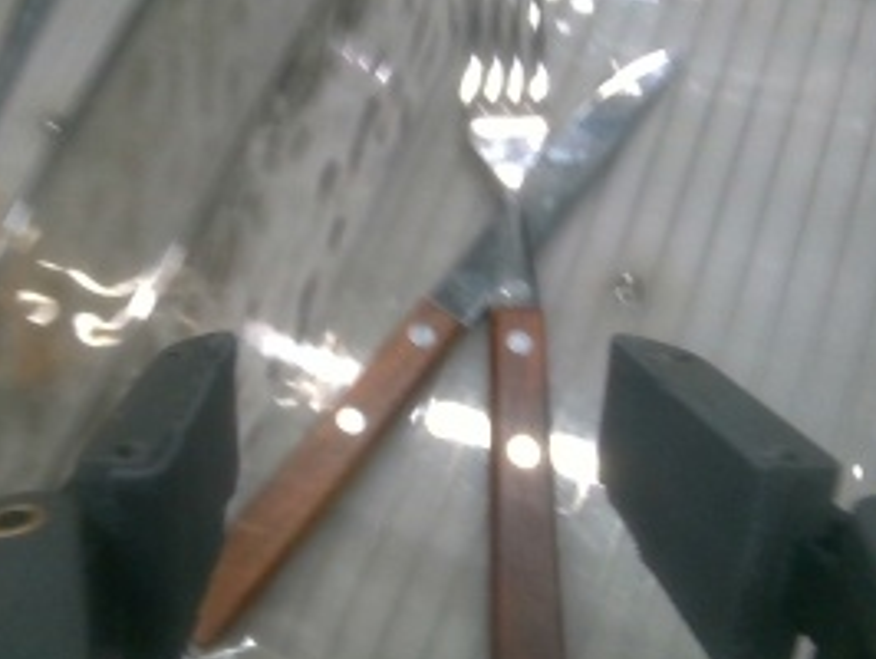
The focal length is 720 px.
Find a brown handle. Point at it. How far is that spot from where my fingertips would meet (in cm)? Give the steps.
Where the fingertips would meet: pixel (411, 378), depth ≈ 11.2 cm
Brown handle: pixel (281, 515), depth ≈ 16.8 cm
Ahead = object depth - fingertip depth = 16.8 - 11.2 = 5.6 cm
Right of the fingertips ≈ -2.6 cm
Down from the fingertips ≈ 3.5 cm
Total distance = sqrt(ahead^2 + right^2 + down^2) = sqrt(5.6^2 + (-2.6)^2 + 3.5^2) = 7.1 cm
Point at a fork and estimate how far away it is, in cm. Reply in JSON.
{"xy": [502, 87], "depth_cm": 21.5}
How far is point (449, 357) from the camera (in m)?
0.19
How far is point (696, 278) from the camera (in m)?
0.19
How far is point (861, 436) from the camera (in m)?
0.17
